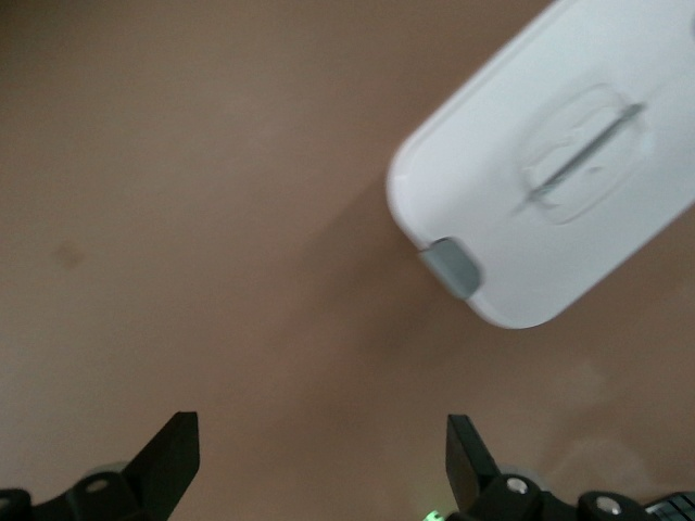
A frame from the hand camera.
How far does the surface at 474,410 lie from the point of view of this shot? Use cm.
about 62.0 centimetres
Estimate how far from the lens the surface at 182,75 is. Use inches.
about 18.6 inches
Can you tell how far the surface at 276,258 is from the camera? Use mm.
about 535 millimetres
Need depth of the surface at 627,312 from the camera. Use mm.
about 609 millimetres
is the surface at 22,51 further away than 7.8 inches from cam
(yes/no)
yes
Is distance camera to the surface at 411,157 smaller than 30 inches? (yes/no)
yes
